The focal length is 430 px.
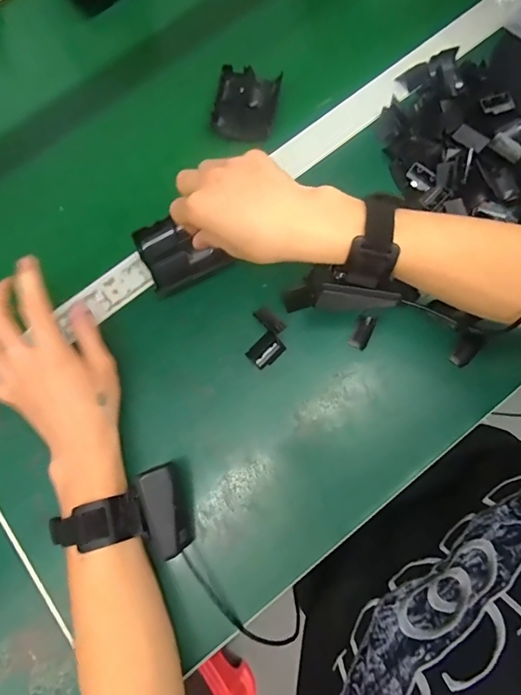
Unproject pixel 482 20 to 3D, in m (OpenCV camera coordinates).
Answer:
(0.226, -0.332, 0.436)

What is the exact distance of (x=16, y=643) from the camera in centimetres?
36.2

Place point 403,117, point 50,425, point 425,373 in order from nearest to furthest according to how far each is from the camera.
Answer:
point 50,425 < point 425,373 < point 403,117

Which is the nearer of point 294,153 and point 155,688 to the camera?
point 155,688

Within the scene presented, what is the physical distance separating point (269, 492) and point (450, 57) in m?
0.492

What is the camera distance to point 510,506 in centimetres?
27.2

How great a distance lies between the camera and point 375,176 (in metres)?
0.462

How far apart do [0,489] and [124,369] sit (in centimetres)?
15.7

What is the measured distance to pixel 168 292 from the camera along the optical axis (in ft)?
1.369

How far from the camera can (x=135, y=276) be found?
1.436 feet

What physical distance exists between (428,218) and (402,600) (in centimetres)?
25.9

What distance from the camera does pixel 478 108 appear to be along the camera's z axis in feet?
1.419

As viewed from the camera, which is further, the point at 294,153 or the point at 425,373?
the point at 294,153

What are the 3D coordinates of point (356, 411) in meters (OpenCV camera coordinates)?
(0.088, 0.059, 0.395)

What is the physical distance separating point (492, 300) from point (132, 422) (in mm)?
310

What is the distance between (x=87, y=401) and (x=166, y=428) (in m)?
0.076

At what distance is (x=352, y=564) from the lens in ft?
1.179

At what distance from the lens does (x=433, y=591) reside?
0.850ft

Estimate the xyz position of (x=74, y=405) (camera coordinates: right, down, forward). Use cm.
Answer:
(-15.2, 4.8, 35.2)

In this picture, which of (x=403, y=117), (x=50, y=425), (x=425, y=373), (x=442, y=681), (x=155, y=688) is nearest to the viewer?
(x=442, y=681)

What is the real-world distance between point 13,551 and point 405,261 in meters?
0.409

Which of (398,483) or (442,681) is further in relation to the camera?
(398,483)

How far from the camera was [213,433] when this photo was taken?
41.2 cm
